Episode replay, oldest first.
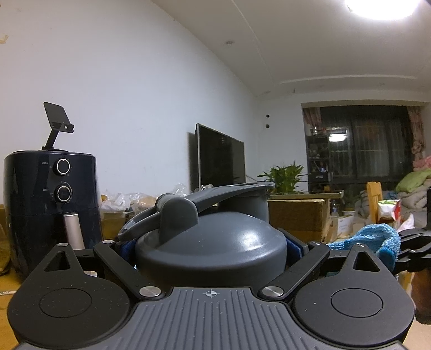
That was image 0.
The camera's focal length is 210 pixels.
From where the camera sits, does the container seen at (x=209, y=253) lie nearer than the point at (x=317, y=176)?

Yep.

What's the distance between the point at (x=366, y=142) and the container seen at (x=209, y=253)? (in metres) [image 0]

Roughly 3.80 m in a straight line.

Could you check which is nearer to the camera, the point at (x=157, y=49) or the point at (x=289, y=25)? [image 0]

The point at (x=157, y=49) is closer to the camera.

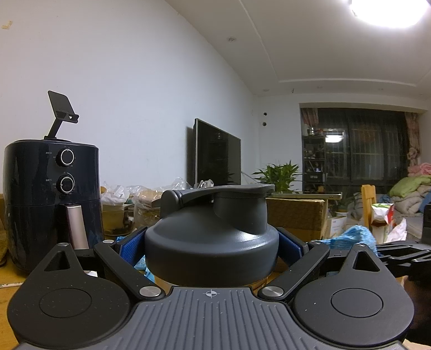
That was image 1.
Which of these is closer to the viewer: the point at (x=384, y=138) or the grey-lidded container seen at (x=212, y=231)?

It looks like the grey-lidded container seen at (x=212, y=231) is nearer.

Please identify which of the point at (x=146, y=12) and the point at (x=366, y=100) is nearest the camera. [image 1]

That's the point at (x=146, y=12).

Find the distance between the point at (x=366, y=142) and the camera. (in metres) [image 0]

Its depth is about 2.80 m.

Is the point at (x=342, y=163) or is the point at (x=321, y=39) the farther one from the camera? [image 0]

My answer is the point at (x=342, y=163).

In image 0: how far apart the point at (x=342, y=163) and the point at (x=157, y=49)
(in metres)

The distance is about 3.12 m.

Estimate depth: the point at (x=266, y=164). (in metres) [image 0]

3.20 m.

